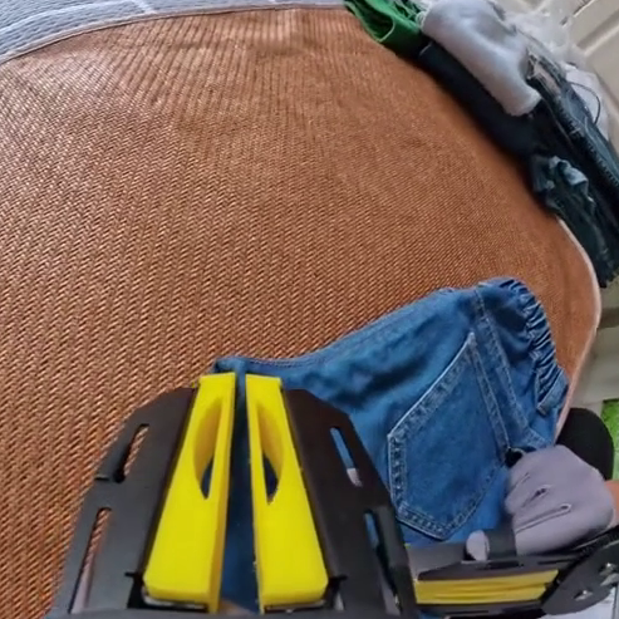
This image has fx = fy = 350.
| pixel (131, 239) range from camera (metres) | 0.384 |
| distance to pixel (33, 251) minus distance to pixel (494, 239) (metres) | -0.431 |
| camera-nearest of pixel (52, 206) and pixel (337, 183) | pixel (52, 206) |
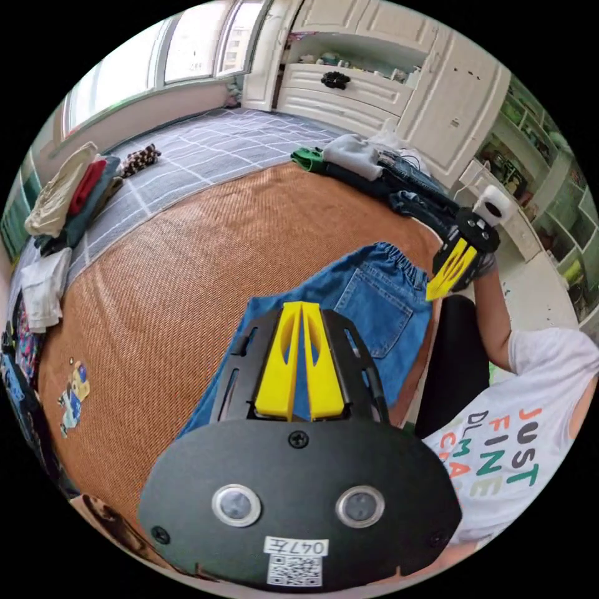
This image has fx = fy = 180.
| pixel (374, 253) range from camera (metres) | 0.554 |
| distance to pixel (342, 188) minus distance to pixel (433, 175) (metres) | -0.448 |
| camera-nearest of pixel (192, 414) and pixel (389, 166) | pixel (192, 414) |
